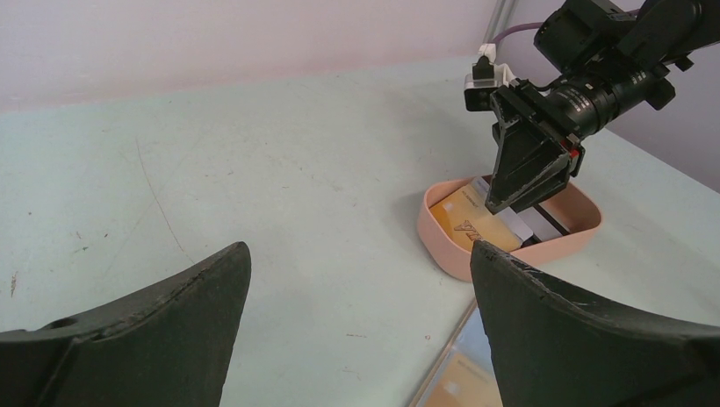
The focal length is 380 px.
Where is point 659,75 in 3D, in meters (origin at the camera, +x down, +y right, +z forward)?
(-0.110, 0.258, 0.318)

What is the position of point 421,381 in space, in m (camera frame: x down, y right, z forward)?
(0.130, 0.045, 0.274)

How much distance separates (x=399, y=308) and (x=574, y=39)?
291 millimetres

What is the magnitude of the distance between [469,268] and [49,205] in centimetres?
38.4

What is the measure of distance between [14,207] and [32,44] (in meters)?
0.196

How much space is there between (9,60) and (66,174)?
0.155 meters

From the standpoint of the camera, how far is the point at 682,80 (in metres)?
0.574

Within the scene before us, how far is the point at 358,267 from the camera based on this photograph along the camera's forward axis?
343 millimetres

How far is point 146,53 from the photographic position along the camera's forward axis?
0.474 m

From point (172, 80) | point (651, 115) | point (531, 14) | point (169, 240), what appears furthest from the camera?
point (531, 14)

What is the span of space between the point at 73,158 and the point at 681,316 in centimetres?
62.5

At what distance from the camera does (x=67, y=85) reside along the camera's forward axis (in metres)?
0.450

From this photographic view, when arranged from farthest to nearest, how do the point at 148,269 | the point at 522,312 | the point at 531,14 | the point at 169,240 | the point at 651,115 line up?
the point at 531,14 > the point at 651,115 > the point at 169,240 > the point at 148,269 > the point at 522,312

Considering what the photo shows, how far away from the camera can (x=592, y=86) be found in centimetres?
32.1

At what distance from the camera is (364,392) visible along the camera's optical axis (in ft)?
0.862

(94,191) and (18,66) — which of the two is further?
(18,66)

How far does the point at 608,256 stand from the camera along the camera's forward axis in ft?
1.307

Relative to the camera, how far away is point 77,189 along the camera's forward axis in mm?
363

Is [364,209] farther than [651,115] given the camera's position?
No

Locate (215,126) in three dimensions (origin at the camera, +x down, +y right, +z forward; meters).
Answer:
(-0.095, -0.179, 0.469)

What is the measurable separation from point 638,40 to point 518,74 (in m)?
0.527

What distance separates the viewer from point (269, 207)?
38.2 centimetres

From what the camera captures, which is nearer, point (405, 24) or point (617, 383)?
point (617, 383)
